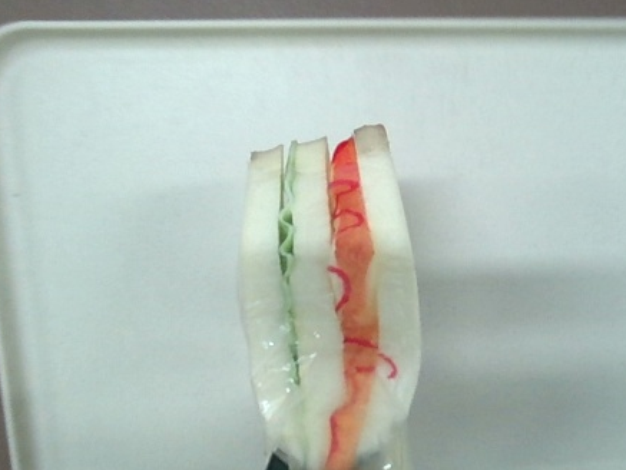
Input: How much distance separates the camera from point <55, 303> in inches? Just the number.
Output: 11.6
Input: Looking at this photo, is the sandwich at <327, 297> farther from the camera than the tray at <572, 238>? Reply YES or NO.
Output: NO
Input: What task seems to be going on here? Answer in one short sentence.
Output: A gripper seems to be picking up or placing food on a tray.
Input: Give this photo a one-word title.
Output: Sandwich
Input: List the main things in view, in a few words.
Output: a sandwich and a white tray
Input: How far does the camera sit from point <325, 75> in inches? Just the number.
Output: 10.7
